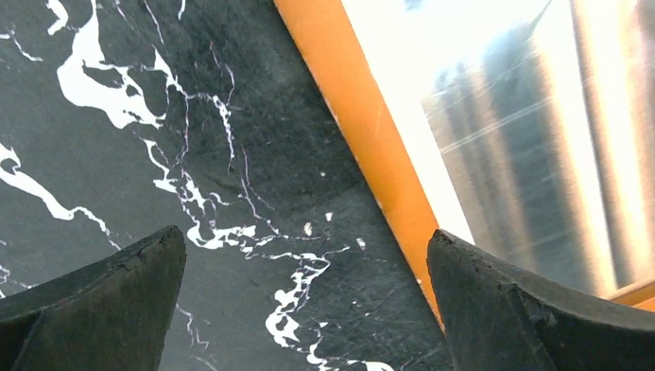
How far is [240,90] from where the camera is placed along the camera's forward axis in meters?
0.159

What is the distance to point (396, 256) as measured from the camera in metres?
0.212

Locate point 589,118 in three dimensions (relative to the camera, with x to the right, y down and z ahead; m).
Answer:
(0.115, -0.029, 0.183)

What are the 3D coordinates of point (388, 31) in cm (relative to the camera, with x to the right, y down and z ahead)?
(2.2, -5.6, 15.1)

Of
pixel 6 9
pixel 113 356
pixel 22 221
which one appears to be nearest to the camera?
pixel 113 356

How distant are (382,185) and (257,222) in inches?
2.35

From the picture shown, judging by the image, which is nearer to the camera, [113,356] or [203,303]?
[113,356]

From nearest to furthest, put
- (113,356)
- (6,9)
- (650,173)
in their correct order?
1. (113,356)
2. (6,9)
3. (650,173)

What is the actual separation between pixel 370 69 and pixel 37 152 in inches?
5.36

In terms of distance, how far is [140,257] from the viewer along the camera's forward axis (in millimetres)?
109

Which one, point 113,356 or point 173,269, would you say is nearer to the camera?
point 113,356

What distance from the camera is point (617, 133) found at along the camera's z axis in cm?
18.9

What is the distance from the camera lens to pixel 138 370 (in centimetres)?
10.8

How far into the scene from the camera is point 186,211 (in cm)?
18.0

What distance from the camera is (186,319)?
0.210 meters

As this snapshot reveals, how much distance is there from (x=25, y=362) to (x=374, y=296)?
17.8 cm

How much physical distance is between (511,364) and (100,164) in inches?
6.29

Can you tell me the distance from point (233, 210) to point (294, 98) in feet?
0.190

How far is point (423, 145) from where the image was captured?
17.7cm

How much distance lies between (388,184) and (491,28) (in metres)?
0.074

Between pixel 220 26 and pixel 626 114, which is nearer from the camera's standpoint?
pixel 220 26

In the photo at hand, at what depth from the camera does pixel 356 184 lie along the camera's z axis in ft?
0.615

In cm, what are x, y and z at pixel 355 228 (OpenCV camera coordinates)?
(1.4, 2.1, 19.9)
